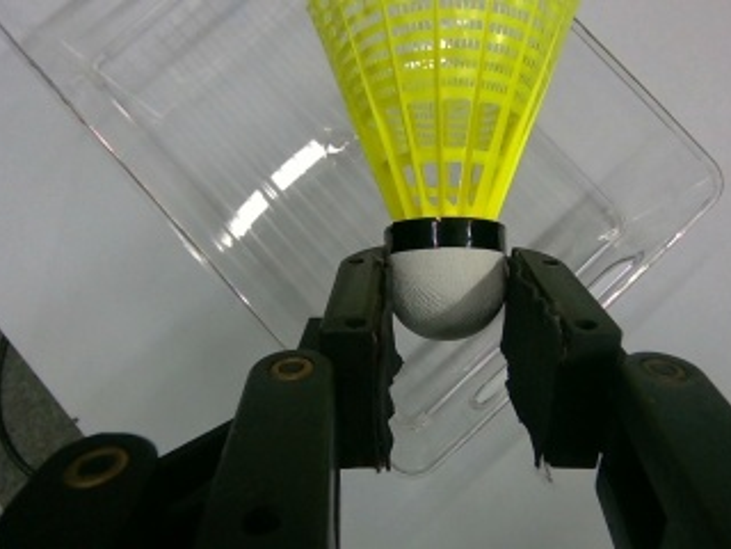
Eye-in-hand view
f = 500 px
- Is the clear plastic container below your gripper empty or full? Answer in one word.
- Empty
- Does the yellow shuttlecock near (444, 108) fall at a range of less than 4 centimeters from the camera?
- no
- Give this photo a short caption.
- A robot gripper holds a yellow shuttlecock by its base over a clear plastic tray.
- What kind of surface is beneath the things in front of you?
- They are above a plain, smooth, whitish surface.
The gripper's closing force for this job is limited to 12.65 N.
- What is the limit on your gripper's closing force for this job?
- The closing force is limited to 12.65 N.
